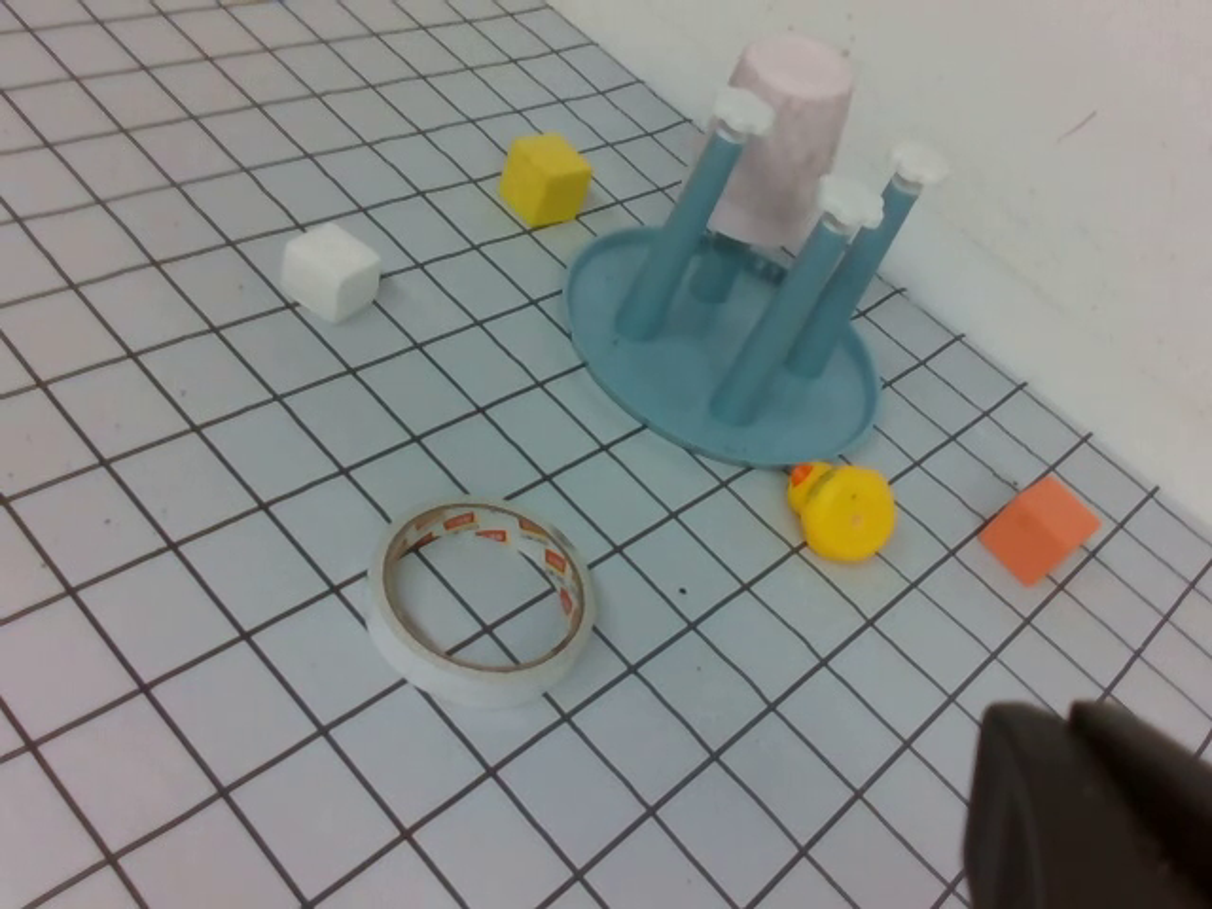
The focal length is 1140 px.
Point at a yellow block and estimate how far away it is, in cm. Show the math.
Pixel: (544, 180)
Edge pixels: (545, 135), (545, 224)
Size in pixels = 224 - 135 = 89 px
Actual size ≈ 5.1 cm
Distance from the camera = focal length × actual size / size in pixels = 1140 × 5.1 / 89 = 65.3 cm
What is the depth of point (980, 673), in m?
0.542
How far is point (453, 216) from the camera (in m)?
0.649
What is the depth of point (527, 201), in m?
0.666
